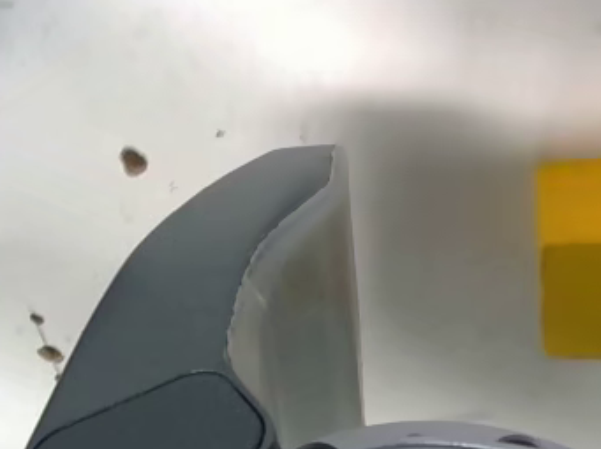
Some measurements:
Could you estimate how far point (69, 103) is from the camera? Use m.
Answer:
Estimated at 0.219 meters.
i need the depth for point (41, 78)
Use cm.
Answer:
That's 21.6 centimeters.
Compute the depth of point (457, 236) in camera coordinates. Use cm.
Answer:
It's 21.5 centimeters away.
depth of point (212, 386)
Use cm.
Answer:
Depth: 7.5 centimeters.
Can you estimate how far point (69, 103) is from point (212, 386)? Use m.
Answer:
I get 0.167 meters.
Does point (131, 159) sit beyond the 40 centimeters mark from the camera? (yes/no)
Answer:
No.
